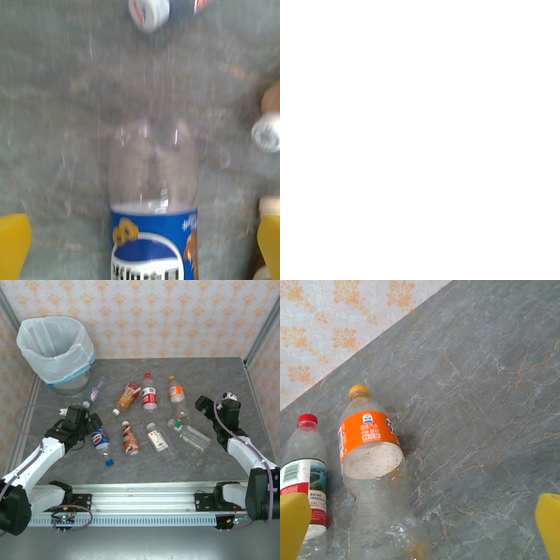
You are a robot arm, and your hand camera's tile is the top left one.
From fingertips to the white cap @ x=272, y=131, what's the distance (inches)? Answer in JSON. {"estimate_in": 6.1}
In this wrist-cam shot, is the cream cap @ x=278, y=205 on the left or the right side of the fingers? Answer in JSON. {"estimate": "right"}
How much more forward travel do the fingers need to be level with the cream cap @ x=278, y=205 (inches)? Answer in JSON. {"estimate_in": 3.6}
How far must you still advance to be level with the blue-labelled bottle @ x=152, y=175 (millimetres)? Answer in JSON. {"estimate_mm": 97}
